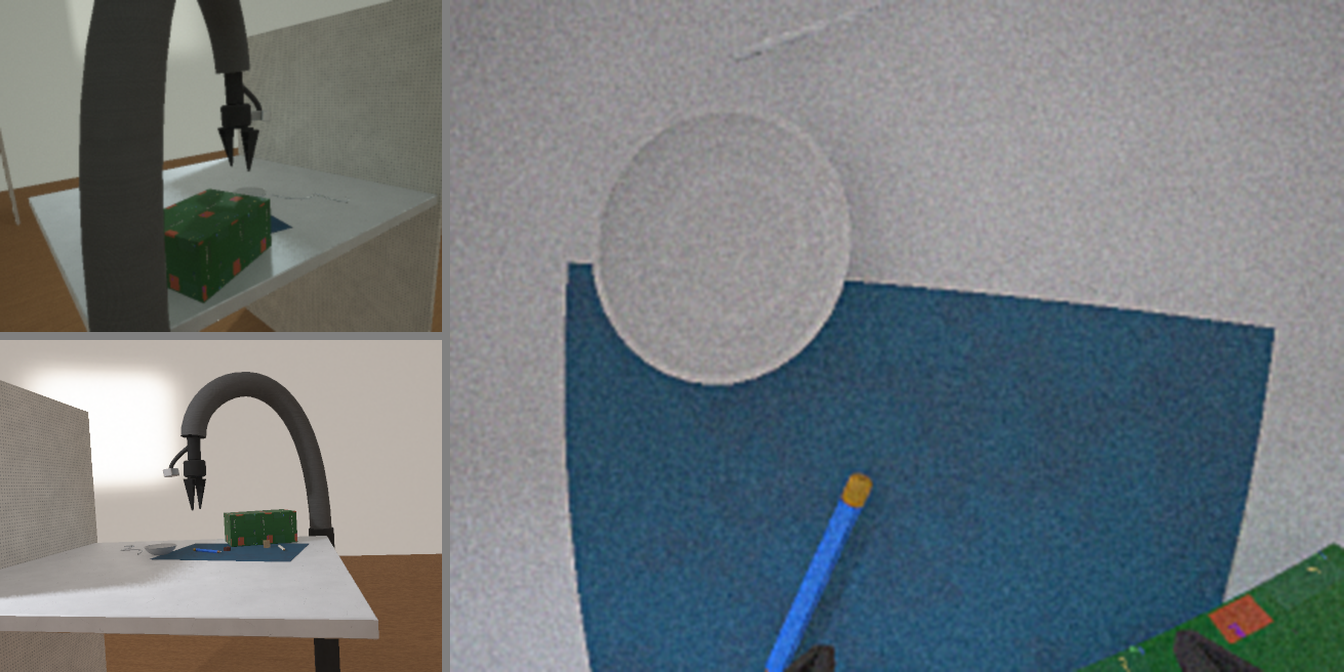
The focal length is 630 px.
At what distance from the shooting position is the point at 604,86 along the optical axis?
9.05 inches

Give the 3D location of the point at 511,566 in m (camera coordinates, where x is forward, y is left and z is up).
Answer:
(0.251, 0.188, -0.107)

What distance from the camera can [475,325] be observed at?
0.796 ft

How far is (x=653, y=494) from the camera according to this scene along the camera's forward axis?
9.44 inches

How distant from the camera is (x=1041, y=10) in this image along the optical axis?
0.215 meters

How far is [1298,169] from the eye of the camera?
8.34 inches

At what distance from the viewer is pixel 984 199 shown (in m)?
0.223

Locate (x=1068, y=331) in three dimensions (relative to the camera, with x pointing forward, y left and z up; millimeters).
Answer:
(223, -62, 2)

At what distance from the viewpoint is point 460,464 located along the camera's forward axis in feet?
0.817

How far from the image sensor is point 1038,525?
0.752 ft

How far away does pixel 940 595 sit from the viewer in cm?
23.4
